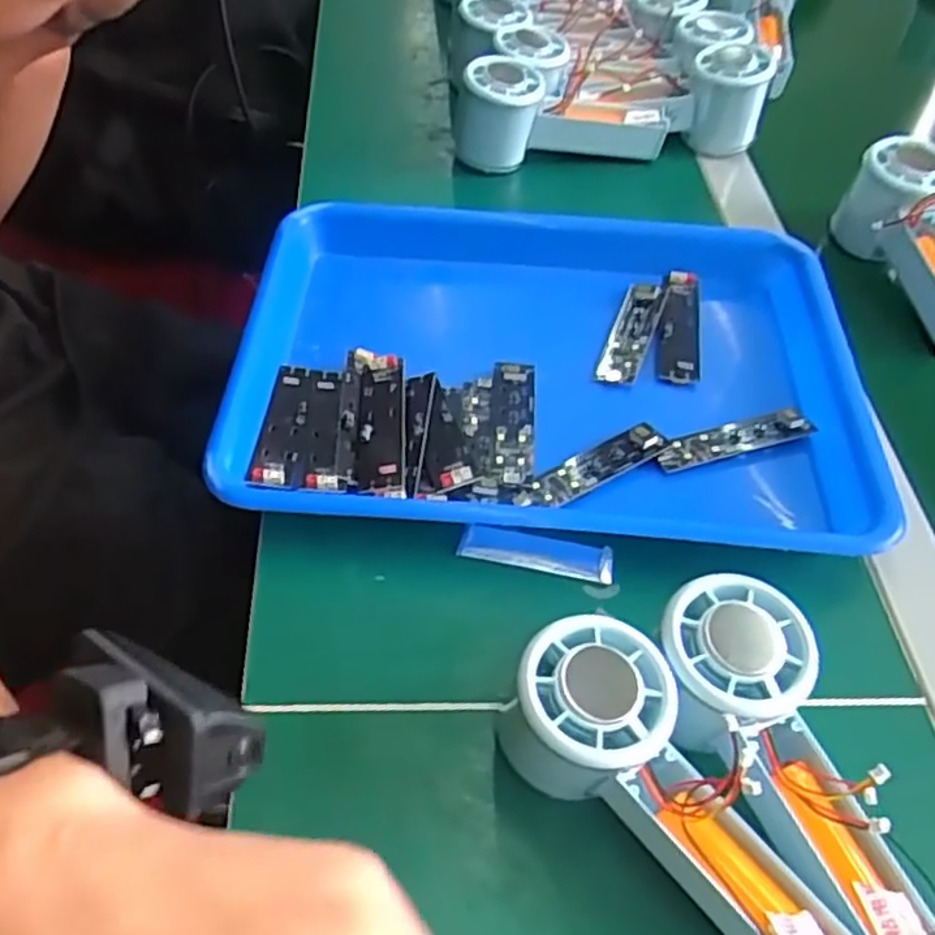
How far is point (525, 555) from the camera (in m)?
0.407
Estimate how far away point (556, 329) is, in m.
0.454
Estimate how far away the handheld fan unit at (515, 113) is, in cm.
61.4
